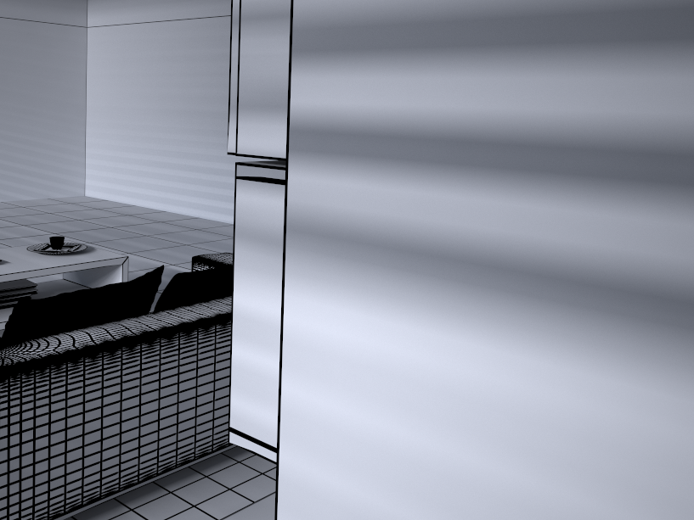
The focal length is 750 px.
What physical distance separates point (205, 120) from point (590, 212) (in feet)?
25.9

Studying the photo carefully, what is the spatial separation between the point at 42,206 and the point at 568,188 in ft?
29.7

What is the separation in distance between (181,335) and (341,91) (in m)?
1.92

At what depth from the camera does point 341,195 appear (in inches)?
27.3

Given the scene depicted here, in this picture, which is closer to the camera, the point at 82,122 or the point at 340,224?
the point at 340,224

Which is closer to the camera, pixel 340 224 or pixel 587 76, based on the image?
pixel 587 76

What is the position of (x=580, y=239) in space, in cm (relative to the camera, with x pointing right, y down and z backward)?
(17, -2, -55)

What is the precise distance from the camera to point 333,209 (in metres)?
0.70

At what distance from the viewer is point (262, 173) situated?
1.02 meters

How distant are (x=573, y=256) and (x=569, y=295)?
3 centimetres

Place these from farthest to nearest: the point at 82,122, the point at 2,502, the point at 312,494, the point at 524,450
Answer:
the point at 82,122 > the point at 2,502 > the point at 312,494 > the point at 524,450

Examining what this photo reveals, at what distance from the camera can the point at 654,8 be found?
1.62ft

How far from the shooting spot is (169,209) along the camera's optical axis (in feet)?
28.6

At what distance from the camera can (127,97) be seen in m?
9.00

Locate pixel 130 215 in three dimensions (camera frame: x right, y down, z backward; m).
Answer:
(-2.43, -0.51, -8.37)

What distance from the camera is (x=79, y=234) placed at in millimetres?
7061

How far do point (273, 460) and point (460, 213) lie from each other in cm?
59

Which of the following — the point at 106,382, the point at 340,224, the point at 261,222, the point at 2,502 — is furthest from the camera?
the point at 106,382

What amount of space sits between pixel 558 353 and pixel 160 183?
8.57 m

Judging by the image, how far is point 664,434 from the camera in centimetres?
54

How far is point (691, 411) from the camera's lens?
0.52 meters

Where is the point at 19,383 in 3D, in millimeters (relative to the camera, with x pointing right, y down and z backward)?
(-884, 329, -2070)

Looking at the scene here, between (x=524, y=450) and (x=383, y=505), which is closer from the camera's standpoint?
(x=524, y=450)
